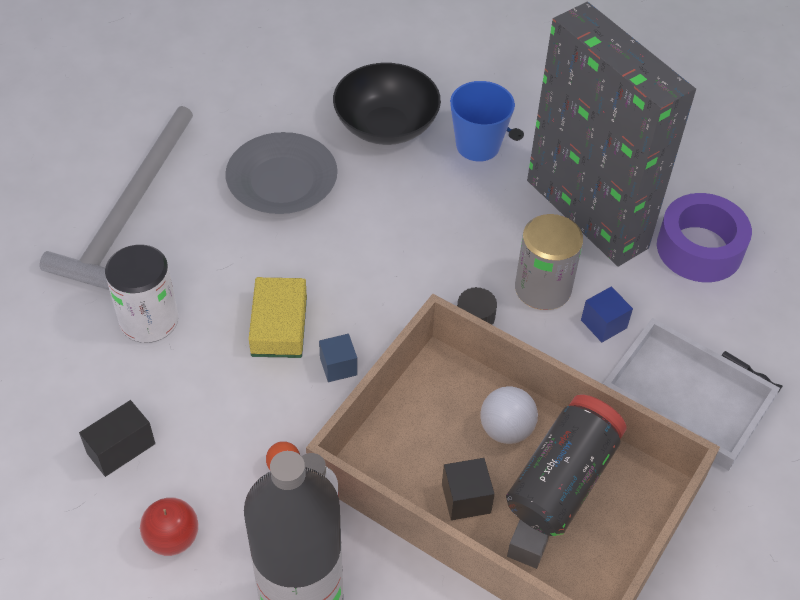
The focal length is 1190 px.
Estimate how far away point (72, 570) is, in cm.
129.3
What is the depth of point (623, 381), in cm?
145.5
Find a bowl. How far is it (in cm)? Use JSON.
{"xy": [386, 102], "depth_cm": 174.0}
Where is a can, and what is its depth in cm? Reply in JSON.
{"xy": [548, 261], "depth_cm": 144.0}
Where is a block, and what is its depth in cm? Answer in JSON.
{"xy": [527, 545], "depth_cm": 128.2}
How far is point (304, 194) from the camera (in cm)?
162.8
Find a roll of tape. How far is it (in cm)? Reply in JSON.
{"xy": [711, 219], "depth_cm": 159.5}
